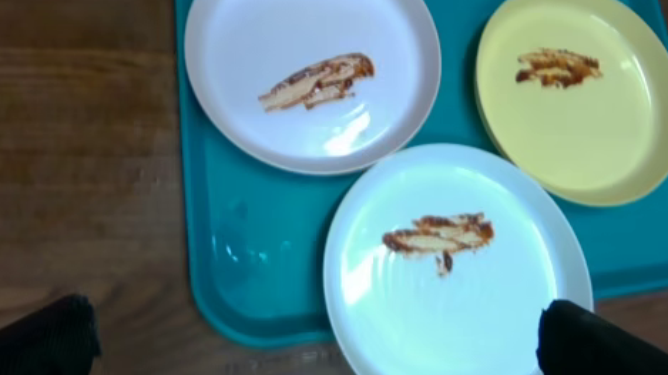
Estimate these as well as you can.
Depth of the yellow-green plate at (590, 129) from the viewer?
A) 61.7 centimeters
B) 37.9 centimeters
=> B) 37.9 centimeters
Need the left-right offset of the turquoise tray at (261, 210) wrt the fingertips.
A) left by 3.9 centimeters
B) right by 3.9 centimeters
=> A) left by 3.9 centimeters
Does the yellow-green plate appear on the left or right relative to the tool tip?
A) left
B) right
=> B) right
Along the direction of approach, how far does the turquoise tray lie ahead of the tips?
A) 11.7 centimeters
B) 19.9 centimeters
=> B) 19.9 centimeters
